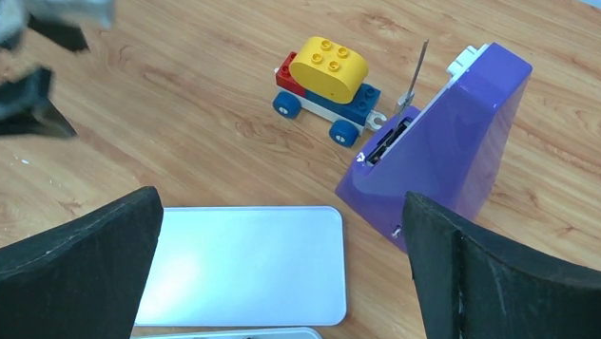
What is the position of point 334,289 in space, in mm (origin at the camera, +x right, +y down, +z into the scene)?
(29, 101, 353)

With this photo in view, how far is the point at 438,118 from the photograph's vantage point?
22.2cm

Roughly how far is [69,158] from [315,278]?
270 millimetres

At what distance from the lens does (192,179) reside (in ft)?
1.293

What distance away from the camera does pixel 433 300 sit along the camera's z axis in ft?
0.386

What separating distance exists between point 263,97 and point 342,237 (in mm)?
167

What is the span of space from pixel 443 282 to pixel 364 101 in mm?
278

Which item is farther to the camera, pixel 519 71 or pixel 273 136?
pixel 273 136

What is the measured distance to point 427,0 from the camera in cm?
47.4

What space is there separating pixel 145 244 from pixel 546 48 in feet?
1.560

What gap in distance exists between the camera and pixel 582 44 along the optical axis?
446mm

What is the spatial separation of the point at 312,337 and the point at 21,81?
0.906 ft

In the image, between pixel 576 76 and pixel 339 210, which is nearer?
pixel 339 210

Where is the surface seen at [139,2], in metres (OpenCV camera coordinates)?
(-0.195, -0.202, 0.479)

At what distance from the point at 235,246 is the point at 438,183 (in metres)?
0.191

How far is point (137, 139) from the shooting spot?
412 mm

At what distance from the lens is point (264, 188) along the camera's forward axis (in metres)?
0.390

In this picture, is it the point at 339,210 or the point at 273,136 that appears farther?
the point at 273,136

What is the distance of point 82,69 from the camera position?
0.444m

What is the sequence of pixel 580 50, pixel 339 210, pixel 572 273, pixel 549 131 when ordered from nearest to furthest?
pixel 572 273
pixel 339 210
pixel 549 131
pixel 580 50

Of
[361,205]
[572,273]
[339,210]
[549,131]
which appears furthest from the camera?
[549,131]

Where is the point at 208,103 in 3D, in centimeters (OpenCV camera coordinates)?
(-9.7, -7.0, 42.6)

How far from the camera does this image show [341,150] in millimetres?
403
